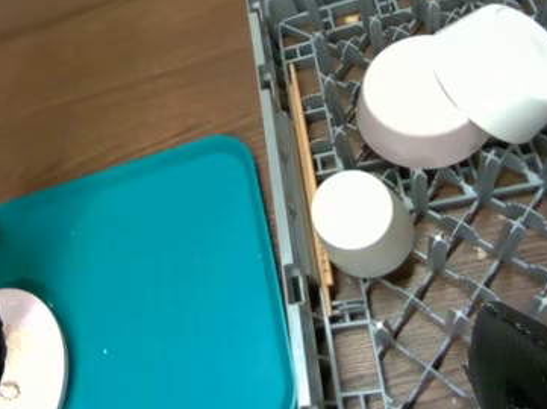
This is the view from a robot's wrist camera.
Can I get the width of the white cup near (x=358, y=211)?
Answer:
Looks like 6.1 centimetres.
